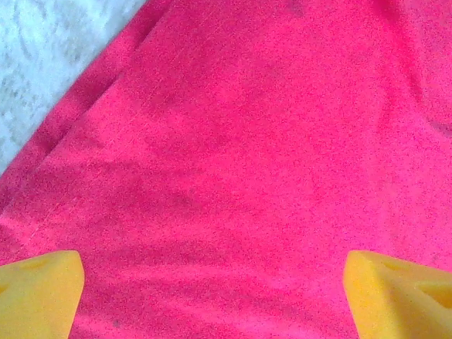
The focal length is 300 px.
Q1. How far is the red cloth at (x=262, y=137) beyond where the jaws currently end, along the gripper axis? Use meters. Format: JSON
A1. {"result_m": 0.082}

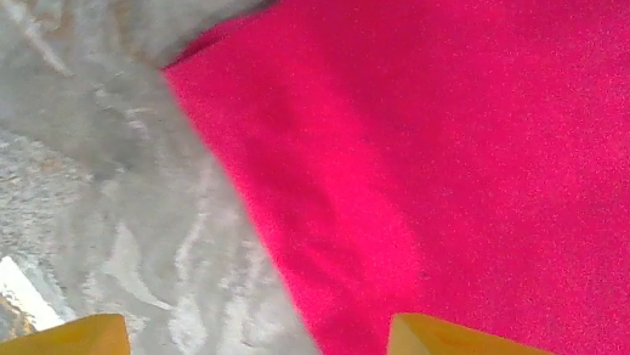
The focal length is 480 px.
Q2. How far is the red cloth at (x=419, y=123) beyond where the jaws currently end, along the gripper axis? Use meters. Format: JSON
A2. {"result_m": 0.091}

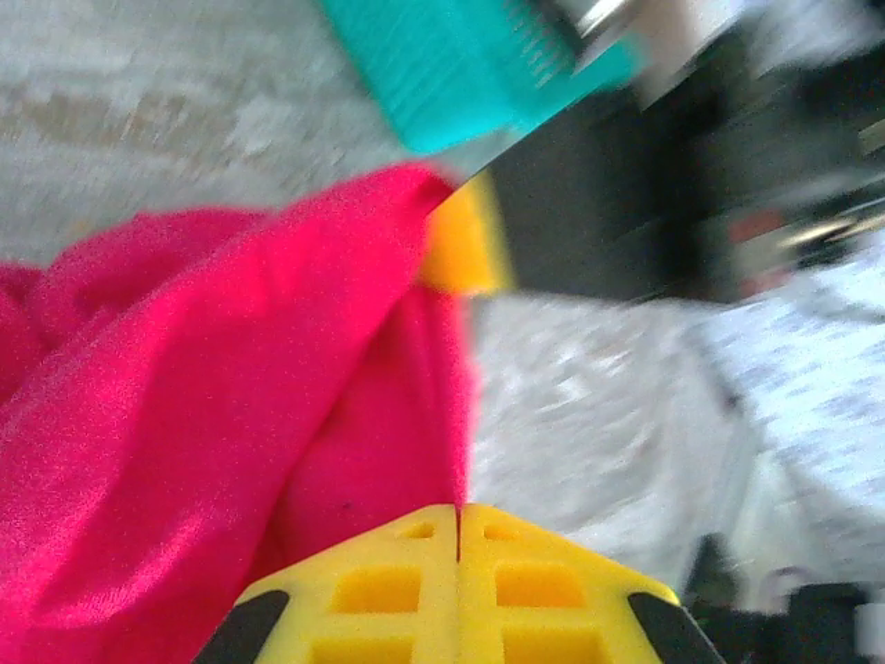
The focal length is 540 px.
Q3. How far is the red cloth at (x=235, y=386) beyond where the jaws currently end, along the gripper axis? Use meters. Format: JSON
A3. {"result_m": 0.078}

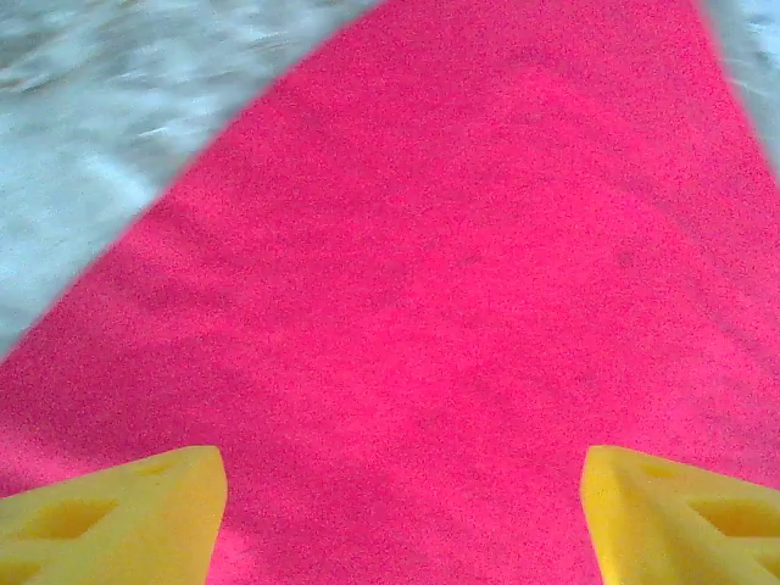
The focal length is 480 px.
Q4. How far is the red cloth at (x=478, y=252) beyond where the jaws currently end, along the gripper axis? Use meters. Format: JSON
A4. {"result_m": 0.172}

